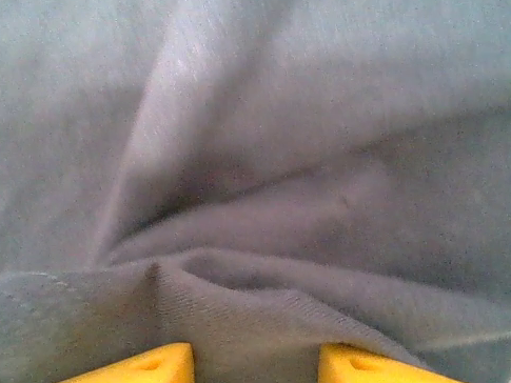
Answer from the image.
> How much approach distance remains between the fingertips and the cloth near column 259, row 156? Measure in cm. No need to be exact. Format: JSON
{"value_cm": 4}
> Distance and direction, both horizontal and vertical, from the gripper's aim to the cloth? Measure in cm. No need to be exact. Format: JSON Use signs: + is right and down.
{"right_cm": 0, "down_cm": -4}
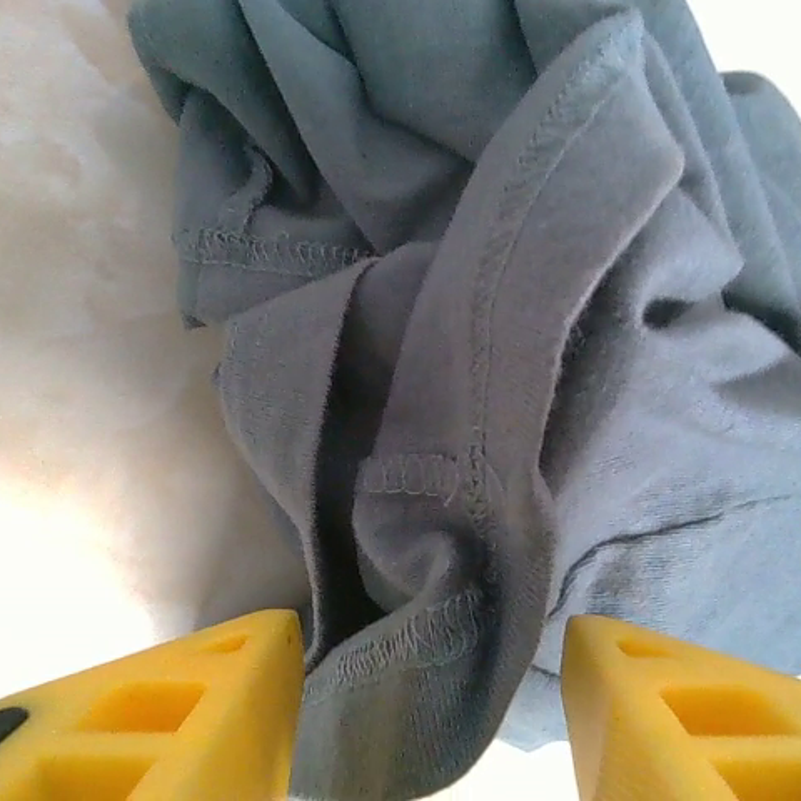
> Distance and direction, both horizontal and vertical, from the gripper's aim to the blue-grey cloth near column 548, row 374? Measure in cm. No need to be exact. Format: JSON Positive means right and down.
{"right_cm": 1, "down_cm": -4}
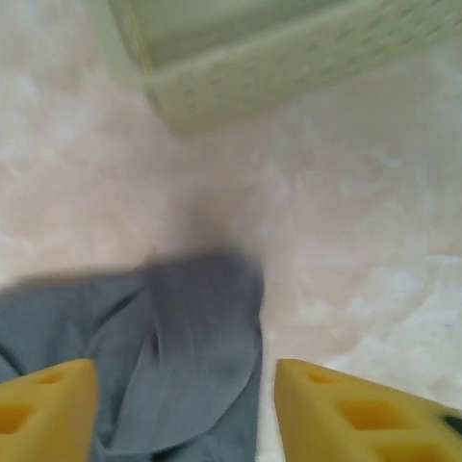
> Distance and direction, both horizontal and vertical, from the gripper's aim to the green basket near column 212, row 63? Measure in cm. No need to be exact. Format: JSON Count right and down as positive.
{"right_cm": 1, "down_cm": -7}
